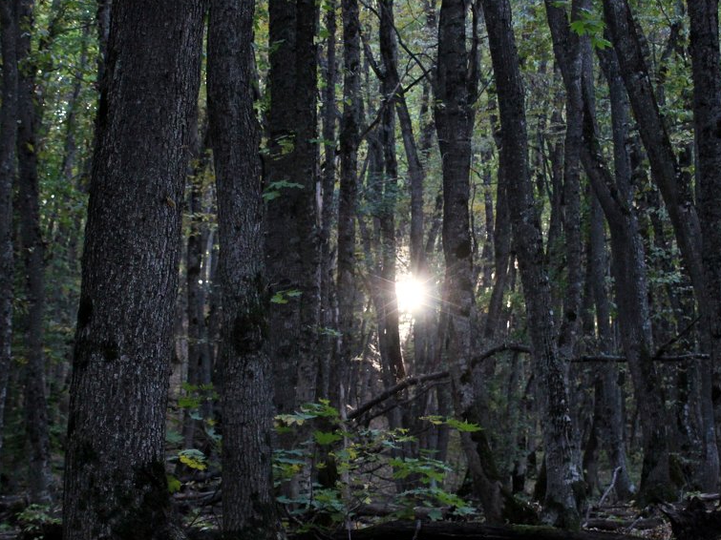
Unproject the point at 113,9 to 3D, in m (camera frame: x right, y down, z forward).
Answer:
(-1.38, -1.46, 4.83)

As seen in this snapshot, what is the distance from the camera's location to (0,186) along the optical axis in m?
13.4

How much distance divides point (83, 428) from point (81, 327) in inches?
20.5

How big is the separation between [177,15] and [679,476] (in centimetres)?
1272

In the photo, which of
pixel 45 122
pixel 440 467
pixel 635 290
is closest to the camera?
pixel 440 467

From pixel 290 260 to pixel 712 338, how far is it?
18.2 feet

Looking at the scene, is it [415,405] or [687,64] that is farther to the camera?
[415,405]

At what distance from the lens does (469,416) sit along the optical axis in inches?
368

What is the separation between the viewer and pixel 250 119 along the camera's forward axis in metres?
7.19

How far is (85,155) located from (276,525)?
24101 millimetres

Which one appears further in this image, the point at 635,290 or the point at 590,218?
the point at 590,218

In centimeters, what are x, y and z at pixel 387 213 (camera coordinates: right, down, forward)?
(73, -153, 2281)

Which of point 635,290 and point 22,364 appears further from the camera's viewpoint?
point 22,364

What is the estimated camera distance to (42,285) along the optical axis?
14632 mm

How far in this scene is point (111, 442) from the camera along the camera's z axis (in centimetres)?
436

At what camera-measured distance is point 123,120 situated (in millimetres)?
4576

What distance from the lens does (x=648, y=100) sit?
12.7m

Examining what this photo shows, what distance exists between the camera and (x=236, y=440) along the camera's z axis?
22.6ft

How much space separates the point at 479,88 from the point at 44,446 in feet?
60.5

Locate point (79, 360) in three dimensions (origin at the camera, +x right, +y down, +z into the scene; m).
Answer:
(-1.45, 0.47, 4.45)

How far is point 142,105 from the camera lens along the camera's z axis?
459 cm

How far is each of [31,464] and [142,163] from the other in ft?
37.0

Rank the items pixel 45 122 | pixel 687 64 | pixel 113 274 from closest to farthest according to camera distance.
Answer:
pixel 113 274 → pixel 687 64 → pixel 45 122
